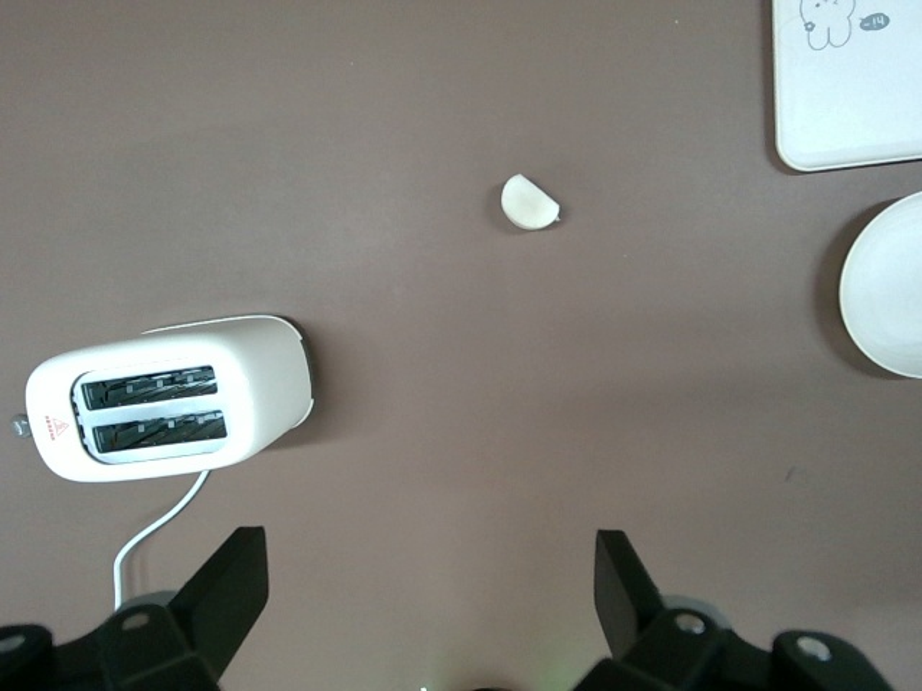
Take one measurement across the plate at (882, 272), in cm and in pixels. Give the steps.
Real size ≈ 16.1 cm
Opposite edges: (880, 213), (880, 364)
Size in pixels = 364 − 213 = 151 px
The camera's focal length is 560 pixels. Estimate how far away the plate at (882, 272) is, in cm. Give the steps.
Depth = focal length × real size / size in pixels = 560 × 16.1 / 151 = 59.7 cm
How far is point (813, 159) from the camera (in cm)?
58.4
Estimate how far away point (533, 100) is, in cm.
59.9
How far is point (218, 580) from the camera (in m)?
0.123
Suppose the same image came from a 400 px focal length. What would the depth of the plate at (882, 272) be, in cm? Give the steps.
Depth = focal length × real size / size in pixels = 400 × 16.1 / 151 = 42.6 cm
